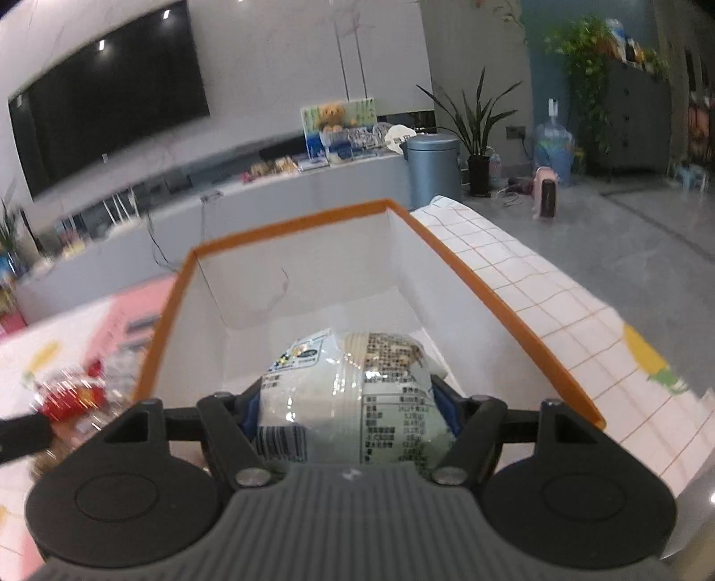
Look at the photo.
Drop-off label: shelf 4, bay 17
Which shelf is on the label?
Shelf 4

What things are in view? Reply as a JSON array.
["open white box", "clear plastic package", "black gripper", "wall-mounted screen", "potted plant", "water jug", "bin", "teddy bear", "patterned tablecloth"]

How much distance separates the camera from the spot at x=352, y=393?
Depth: 8.7 cm.

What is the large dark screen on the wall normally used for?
It is normally used for watching videos or television.

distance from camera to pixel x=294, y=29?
It's 122.0 cm away.

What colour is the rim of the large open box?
The rim is orange-brown.

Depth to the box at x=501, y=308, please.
The depth is 17.1 cm.

